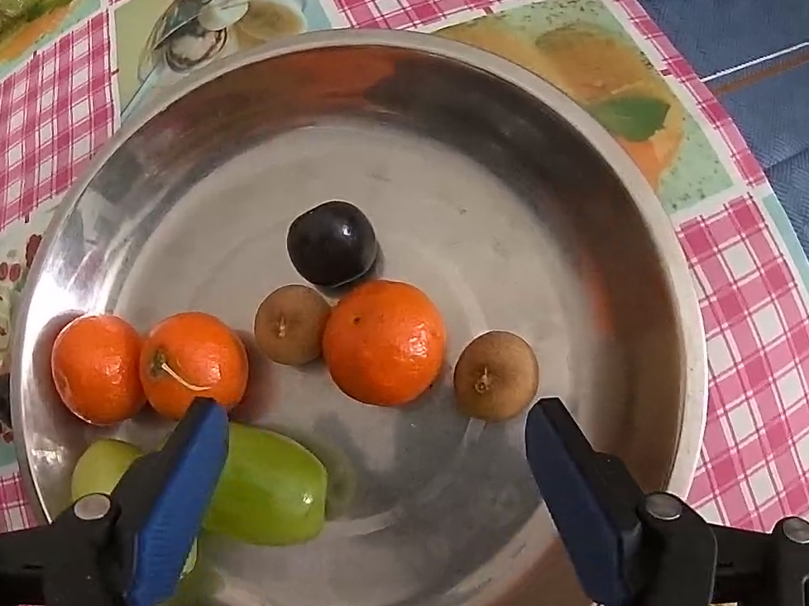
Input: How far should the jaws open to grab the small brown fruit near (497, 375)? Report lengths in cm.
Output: 2.5 cm
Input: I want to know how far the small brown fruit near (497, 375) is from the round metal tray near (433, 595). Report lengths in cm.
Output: 7.8 cm
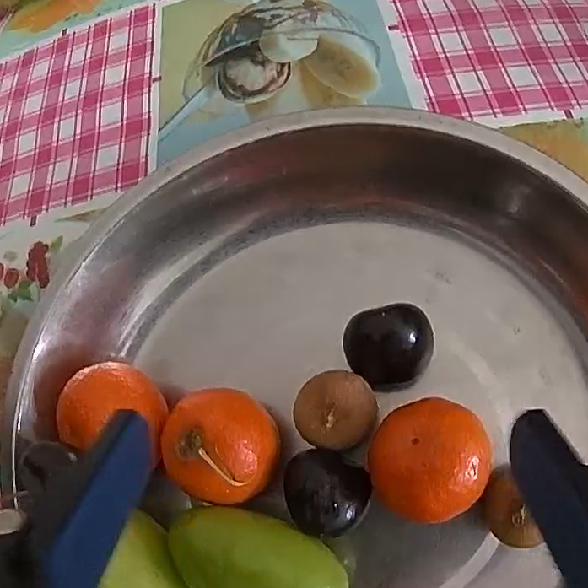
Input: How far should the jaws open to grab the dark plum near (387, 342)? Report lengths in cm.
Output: 2.8 cm
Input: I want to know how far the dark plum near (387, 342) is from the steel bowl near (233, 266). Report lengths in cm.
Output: 7.0 cm
